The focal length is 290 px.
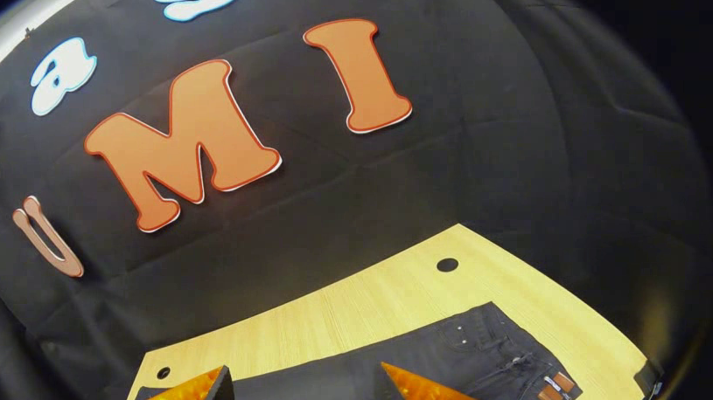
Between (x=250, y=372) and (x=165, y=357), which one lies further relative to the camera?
(x=165, y=357)

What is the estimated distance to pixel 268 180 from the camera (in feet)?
1.916

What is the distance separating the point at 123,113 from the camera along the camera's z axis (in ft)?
1.381

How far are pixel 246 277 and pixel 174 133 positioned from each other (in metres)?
0.440

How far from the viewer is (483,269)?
24.50 inches

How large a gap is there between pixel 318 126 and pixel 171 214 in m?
0.395

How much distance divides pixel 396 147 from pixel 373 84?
0.590 feet

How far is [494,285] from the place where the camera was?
555mm

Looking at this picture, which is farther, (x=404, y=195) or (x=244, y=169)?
(x=404, y=195)

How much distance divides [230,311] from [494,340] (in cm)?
67.3

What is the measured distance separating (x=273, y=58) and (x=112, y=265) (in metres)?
0.714

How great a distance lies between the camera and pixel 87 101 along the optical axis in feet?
1.250

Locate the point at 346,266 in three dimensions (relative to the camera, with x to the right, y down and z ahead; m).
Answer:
(-0.026, 0.212, 0.768)

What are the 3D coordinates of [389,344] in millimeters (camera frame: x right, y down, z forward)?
(79, 311, 477)

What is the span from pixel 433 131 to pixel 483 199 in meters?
0.295

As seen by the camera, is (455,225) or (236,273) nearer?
(236,273)

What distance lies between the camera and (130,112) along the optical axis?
1.409 ft

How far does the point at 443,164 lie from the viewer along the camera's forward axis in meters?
0.753

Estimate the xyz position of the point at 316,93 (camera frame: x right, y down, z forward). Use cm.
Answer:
(-7.3, -26.1, 56.0)

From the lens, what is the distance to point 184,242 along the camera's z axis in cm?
56.2

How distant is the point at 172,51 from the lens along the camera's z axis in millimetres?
430
